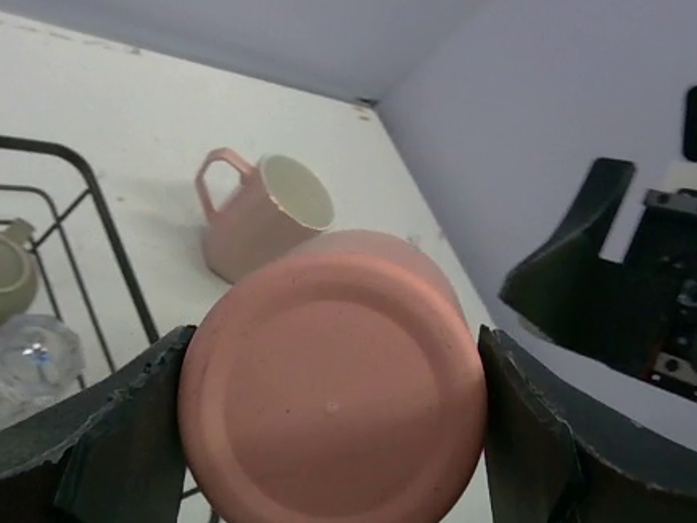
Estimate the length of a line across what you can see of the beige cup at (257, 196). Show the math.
Real span ≈ 10.2 cm
Edge pixels: (207, 225), (307, 169)
Span in the image = √((307 - 207)² + (225 - 169)²) = 115 px
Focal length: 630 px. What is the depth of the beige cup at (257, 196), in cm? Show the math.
Depth = focal length × real span / span in the image = 630 × 10.2 / 115 = 55.9 cm
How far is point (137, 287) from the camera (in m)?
0.37
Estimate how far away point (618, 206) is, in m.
0.31
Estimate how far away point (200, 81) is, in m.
0.73
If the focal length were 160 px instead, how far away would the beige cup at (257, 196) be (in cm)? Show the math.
Depth = focal length × real span / span in the image = 160 × 10.2 / 115 = 14.2 cm
